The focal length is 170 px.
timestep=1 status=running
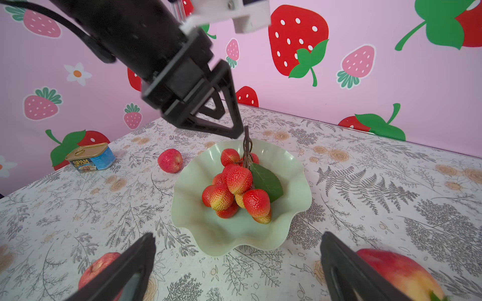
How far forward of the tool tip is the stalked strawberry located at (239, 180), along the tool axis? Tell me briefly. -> It's 13.6 centimeters.
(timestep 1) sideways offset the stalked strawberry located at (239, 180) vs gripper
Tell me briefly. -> Looks like 0.5 centimeters to the right.
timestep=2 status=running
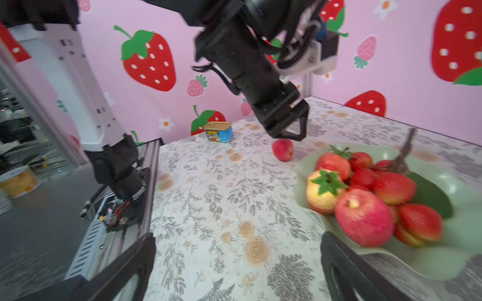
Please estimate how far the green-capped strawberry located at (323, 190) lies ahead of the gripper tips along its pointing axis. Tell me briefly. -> 11.8 centimeters along the approach axis.
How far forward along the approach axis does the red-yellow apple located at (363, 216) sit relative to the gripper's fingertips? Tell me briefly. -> The red-yellow apple located at (363, 216): 6.9 centimeters.
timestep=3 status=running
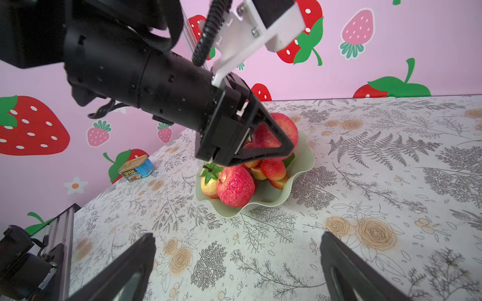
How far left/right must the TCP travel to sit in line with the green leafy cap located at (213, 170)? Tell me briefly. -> 3.8 centimeters to the left, roughly.
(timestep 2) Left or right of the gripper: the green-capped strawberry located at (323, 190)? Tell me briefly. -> Right, I think.
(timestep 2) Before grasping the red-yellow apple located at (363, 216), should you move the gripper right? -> Yep.
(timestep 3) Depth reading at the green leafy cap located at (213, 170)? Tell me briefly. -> It's about 28.1 centimeters away.
